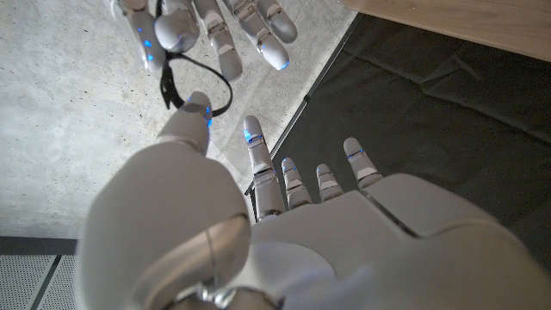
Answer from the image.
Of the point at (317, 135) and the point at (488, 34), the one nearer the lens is the point at (488, 34).
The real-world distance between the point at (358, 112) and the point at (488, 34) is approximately 30.5 cm.
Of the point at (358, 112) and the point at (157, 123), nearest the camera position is the point at (358, 112).
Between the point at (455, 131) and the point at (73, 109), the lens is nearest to the point at (455, 131).
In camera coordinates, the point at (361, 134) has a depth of 59.5 cm.
